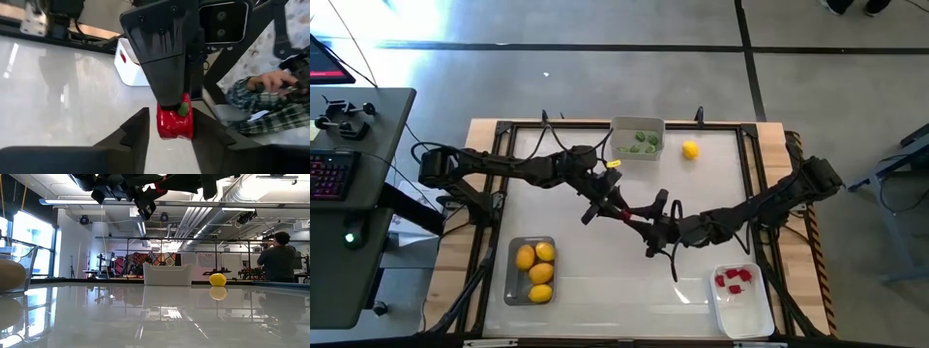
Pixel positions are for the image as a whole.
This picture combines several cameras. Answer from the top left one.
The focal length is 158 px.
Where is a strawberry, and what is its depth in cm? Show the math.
Position in the image: (174, 123)
Edges: (156, 116), (193, 116)
Span in pixels = 193 - 156 = 37 px
Real span ≈ 2.2 cm
Distance from the camera = focal length · real span / span in pixels = 158 · 2.2 / 37 = 9.4 cm
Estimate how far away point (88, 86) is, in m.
0.392
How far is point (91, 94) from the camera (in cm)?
37.9
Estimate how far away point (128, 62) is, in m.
0.426
